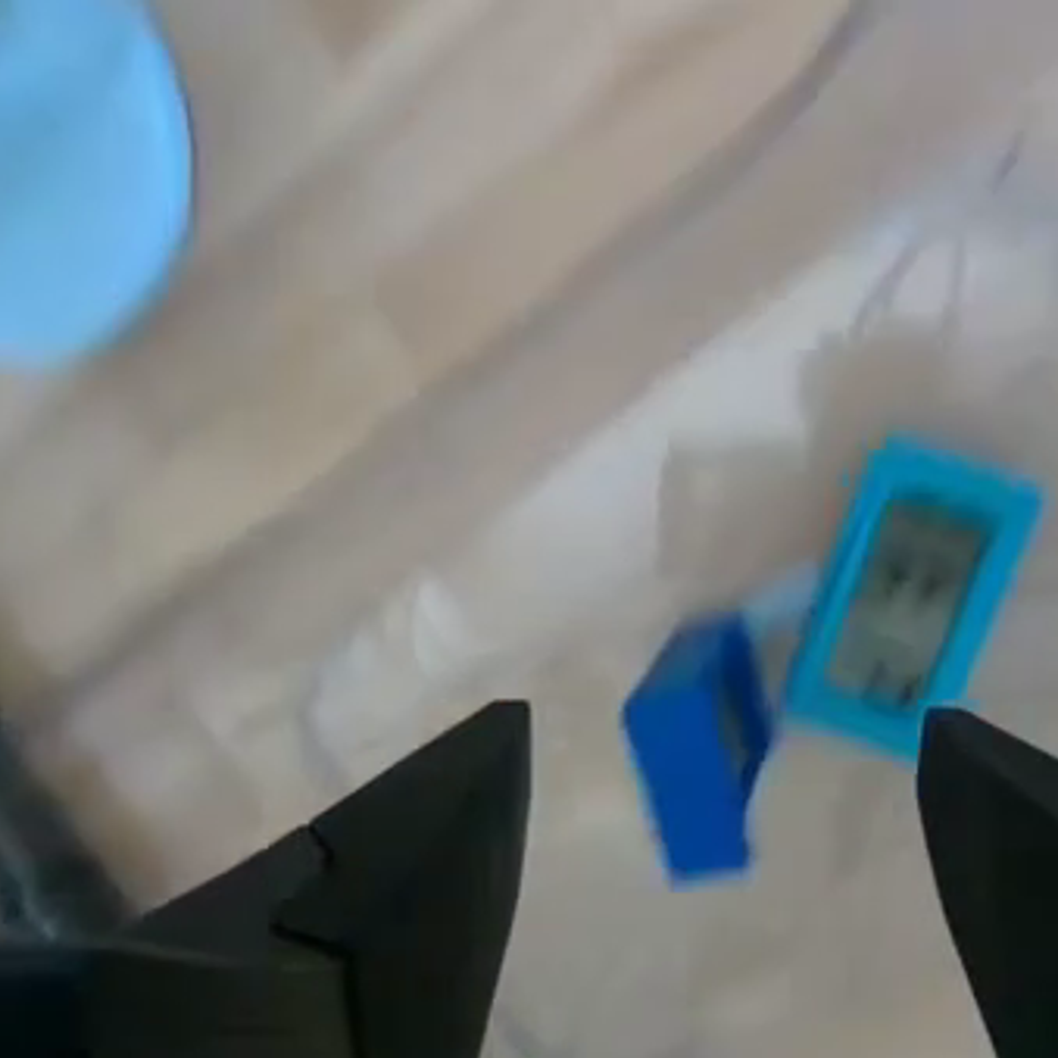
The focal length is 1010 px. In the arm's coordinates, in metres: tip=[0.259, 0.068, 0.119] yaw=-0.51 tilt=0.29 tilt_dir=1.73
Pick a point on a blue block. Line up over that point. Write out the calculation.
Blue block: at (697, 716)
Spot straight below the gripper: (773, 585)
Error right in the picture ≈ -0.010 m
Error up in the picture ≈ -0.015 m
Picture right, in the arm's axes = (cos(yaw), sin(yaw)) = (cos(-0.51), sin(-0.51)) = (0.873, -0.488)
Picture up, in the arm's axes = (-sin(yaw), cos(yaw)) = (0.488, 0.873)
Move = error right * picture right + error up * picture up = -0.010 * (0.873, -0.488) + (-0.015) * (0.488, 0.873) = (-0.016, -0.008) m
New position = tip + move = (0.259, 0.068) + (-0.016, -0.008) = (0.243, 0.060) m
Distance to move = sqrt((-0.016)^2 + (-0.008)^2) = 0.018 m
Lined up before moving (within 0.02 m)? 0.018 < 0.02, so yes
